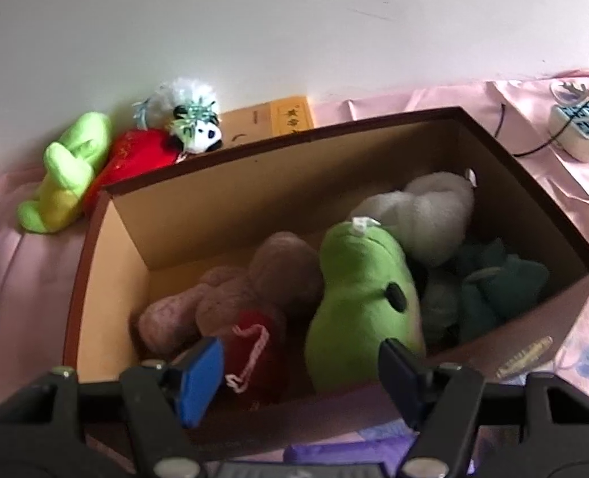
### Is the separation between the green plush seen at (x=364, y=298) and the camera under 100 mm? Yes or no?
No.

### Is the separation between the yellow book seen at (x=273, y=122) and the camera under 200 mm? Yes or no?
No.

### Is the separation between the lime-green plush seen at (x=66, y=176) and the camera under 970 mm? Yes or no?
Yes.

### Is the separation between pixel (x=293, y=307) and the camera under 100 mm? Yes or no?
No.

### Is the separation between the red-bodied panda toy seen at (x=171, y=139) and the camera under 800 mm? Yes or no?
Yes.

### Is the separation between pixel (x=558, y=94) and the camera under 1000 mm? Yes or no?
Yes.

